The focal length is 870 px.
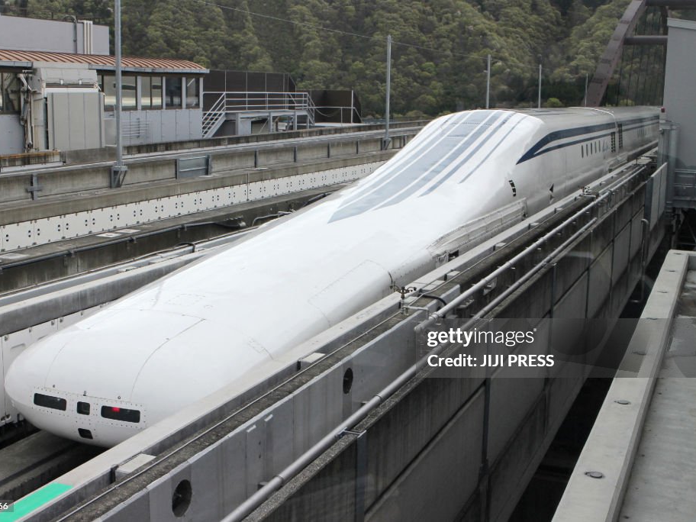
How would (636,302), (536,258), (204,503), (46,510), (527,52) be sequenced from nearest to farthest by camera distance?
(46,510) < (204,503) < (536,258) < (636,302) < (527,52)

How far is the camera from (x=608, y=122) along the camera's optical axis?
966 inches

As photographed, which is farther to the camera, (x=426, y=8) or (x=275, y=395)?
(x=426, y=8)

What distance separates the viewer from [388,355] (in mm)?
8715

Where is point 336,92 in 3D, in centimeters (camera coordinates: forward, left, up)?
(5984, 81, 1153)

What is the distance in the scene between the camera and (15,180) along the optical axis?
18.5 m

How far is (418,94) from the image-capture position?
183 feet

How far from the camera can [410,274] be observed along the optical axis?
11.1 metres

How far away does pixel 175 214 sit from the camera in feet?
66.3

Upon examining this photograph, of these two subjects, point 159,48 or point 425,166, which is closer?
point 425,166

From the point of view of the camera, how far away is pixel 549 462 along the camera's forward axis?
14.3 metres

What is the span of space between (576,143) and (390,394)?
13031mm

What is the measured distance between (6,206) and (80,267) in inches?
118

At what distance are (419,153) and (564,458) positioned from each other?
225 inches

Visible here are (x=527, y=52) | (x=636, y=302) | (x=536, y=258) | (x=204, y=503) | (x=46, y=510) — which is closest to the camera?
(x=46, y=510)

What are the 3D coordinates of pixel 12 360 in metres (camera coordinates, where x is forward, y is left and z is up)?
(9.54, 3.68, -1.09)

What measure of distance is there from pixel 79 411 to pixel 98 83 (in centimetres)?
2738

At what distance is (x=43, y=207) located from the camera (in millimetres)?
16367

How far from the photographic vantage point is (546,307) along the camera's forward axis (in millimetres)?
13123

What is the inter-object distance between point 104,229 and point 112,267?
6302 mm

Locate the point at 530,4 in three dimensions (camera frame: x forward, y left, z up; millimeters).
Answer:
(60594, -12655, 17782)

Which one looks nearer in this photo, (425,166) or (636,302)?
(425,166)

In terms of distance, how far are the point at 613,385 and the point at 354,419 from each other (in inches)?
95.2
